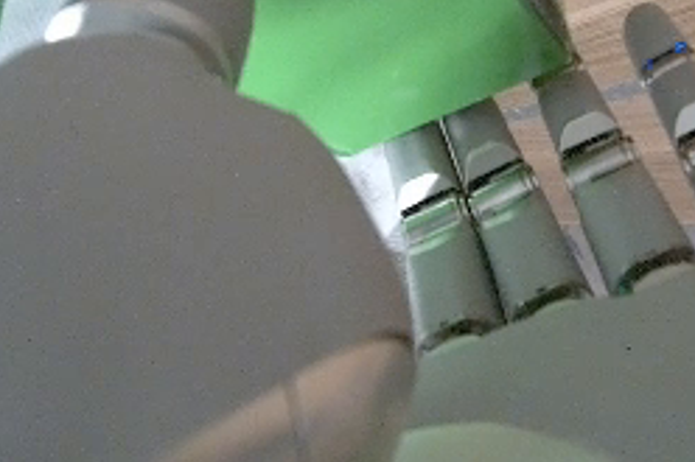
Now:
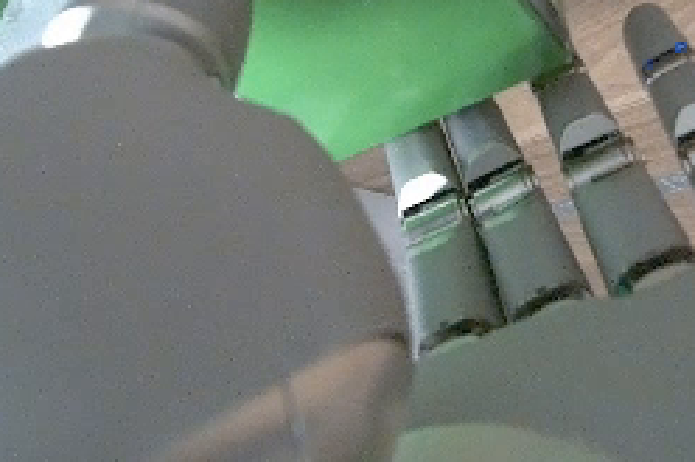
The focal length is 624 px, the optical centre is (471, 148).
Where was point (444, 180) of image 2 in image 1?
moved
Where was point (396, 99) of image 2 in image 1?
moved
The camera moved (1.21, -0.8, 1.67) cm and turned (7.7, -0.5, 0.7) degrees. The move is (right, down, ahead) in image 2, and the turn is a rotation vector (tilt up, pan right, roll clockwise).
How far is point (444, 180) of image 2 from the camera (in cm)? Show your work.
In image 1: it moved, so can't triangulate
Depth by eye: about 14.1 cm
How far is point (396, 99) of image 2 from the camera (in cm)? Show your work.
In image 1: it moved, so can't triangulate
Depth by eye: about 13.9 cm
